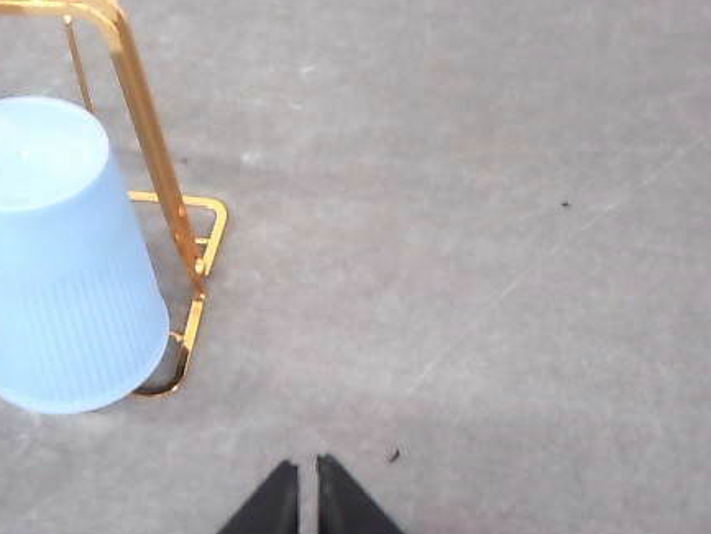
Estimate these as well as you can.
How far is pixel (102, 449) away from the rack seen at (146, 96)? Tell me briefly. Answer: About 16.3cm.
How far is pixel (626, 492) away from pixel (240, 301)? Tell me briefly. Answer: About 20.4cm.
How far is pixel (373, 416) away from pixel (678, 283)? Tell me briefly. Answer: About 17.5cm.
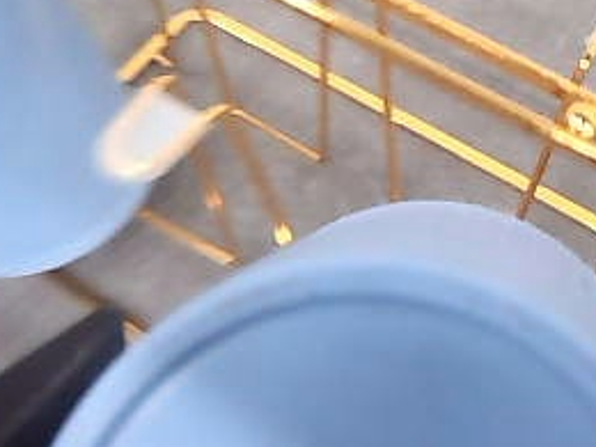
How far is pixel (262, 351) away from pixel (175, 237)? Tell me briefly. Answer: About 32.7cm.
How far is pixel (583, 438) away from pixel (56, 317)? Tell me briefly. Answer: About 33.8cm.
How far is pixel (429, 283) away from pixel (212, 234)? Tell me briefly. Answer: About 32.9cm.
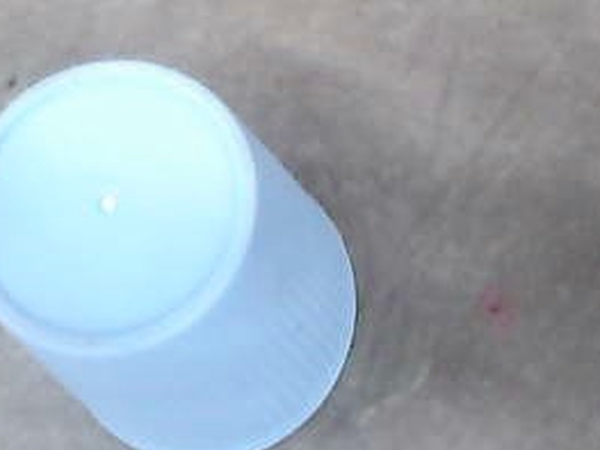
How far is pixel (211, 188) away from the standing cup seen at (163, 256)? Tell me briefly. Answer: About 1.5cm.
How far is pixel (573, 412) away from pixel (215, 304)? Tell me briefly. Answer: About 13.3cm.
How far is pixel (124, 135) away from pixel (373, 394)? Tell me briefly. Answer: About 12.3cm.
